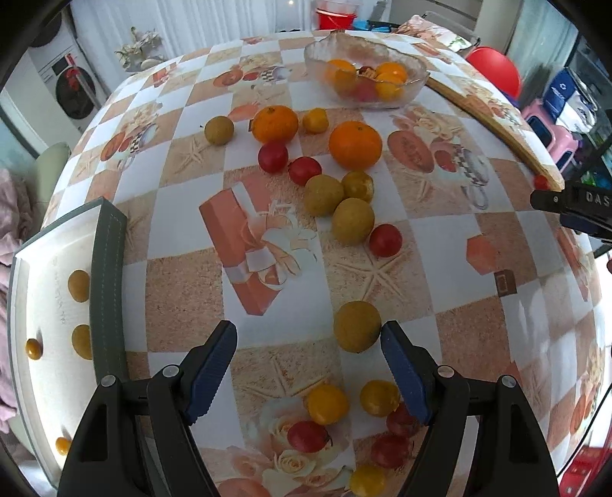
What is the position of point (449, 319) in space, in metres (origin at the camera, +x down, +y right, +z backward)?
(0.037, 0.090, -0.128)

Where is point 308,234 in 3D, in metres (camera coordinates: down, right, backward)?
(-0.017, 0.000, -0.149)

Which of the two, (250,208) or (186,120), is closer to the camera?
(250,208)

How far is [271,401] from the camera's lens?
116 mm

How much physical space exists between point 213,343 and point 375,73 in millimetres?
264

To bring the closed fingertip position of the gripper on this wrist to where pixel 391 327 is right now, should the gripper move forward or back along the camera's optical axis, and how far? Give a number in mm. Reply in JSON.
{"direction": "back", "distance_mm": 28}

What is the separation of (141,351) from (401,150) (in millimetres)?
253

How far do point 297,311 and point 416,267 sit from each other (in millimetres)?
80

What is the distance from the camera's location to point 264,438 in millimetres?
107

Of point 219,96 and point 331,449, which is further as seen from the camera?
point 219,96

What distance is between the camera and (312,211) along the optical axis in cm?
14.2

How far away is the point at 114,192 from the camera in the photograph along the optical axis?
0.556 ft

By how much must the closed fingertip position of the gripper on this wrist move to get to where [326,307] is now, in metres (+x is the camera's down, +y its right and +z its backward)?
(-0.008, 0.011, -0.003)

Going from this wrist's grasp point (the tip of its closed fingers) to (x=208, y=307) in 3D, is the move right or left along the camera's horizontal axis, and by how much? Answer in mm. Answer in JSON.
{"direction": "left", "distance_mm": 61}

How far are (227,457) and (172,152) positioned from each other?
0.251m

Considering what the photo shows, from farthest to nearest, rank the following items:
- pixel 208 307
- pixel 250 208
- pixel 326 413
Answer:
1. pixel 250 208
2. pixel 208 307
3. pixel 326 413

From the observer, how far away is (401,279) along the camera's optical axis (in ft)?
0.452

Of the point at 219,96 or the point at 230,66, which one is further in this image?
the point at 230,66

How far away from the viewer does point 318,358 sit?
4.88 inches

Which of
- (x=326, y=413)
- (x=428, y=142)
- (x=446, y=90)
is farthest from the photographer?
(x=446, y=90)

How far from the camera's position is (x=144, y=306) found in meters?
0.134

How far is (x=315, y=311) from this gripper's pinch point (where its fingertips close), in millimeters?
8

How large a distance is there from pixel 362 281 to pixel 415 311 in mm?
39

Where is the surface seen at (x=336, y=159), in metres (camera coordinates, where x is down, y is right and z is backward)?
(-0.072, 0.020, -0.155)

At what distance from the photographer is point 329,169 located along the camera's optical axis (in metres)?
0.166

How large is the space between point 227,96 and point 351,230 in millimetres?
220

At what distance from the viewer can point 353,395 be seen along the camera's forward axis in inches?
4.57
